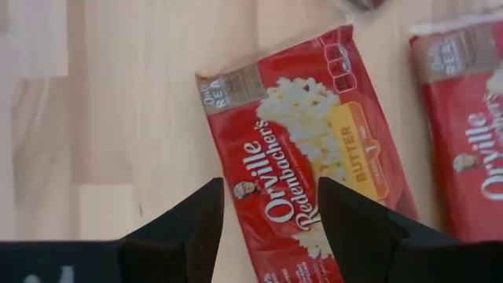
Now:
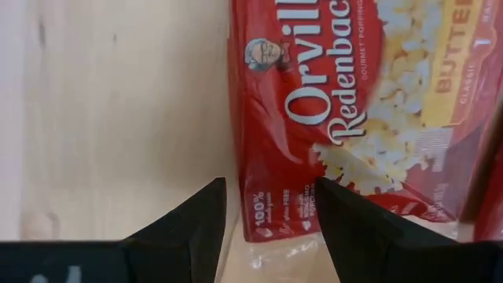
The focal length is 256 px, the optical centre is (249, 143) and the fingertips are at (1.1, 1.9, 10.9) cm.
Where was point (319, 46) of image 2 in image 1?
[275, 176]
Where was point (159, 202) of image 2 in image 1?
out of view
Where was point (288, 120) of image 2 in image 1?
[270, 222]
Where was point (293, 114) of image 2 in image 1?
[272, 217]
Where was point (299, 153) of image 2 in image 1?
[285, 243]
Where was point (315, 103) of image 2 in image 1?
[283, 208]
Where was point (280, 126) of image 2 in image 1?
[267, 228]
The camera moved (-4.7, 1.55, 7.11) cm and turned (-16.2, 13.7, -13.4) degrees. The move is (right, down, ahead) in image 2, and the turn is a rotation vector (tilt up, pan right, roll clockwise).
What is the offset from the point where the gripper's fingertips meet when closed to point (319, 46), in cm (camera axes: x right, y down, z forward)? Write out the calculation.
In image 1: (275, 176)
Lens distortion: small
Corrected for the turn = (275, 176) rotated by (16.2, -13.7, 13.4) degrees = (214, 101)
Shift in x = 214 - 319 = -105 px
Pixels from centre = 214 - 249 = -35 px
Depth = (focal length * move right - pixels from centre * move ahead) / shift = (256 * (-4.7) - (-35) * 7.11) / (-105) = (-1203.2 - (-248.85)) / (-105) = -954.35 / (-105) = 9.1 cm
Right of the camera = (x - centre x) * depth / focal length = (319 - 249) * 9.1 / 256 = 2.5 cm
Down from the camera = (y - centre y) * depth / focal length = (46 - 143) * 9.1 / 256 = -3.4 cm
From the fingertips = (right, down, depth) - fingertips = (2.5, -3.4, 9.1) - (1.1, 1.9, 10.9) = (1.4, -5.3, -1.8) cm
Between the fingers? no
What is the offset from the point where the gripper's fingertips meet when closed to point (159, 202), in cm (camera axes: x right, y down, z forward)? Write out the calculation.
In image 1: out of view, so can't triangulate
Depth ≈ 11.5 cm
Right of the camera = (x - centre x) * depth / focal length = (159 - 249) * 11.5 / 256 = -4.0 cm
Down from the camera = (y - centre y) * depth / focal length = (202 - 143) * 11.5 / 256 = 2.7 cm
From the fingertips = (right, down, depth) - fingertips = (-4.0, 2.7, 11.5) - (1.1, 1.9, 10.9) = (-5.1, 0.8, 0.6) cm
Between the fingers? no
